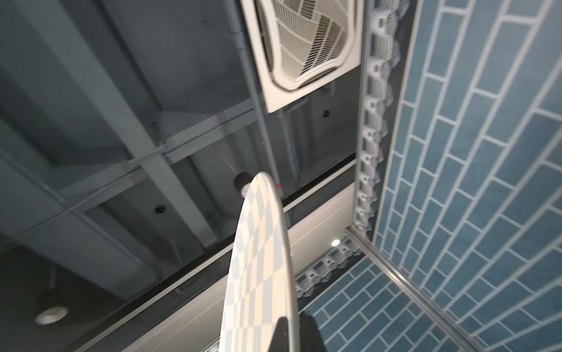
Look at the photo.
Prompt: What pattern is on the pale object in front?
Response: It has a checkered pattern.

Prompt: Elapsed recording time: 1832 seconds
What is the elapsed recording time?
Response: The elapsed recording time is 1832 seconds.

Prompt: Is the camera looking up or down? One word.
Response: Up

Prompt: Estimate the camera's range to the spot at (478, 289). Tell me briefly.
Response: Close to 53.4 cm.

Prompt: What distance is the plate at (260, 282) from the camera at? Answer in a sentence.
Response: The plate at (260, 282) sits about 15.8 cm away.

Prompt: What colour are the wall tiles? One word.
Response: Blue

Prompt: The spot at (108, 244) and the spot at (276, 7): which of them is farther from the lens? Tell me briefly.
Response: Probably the spot at (108, 244).

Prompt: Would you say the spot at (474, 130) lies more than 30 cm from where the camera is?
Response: Yes

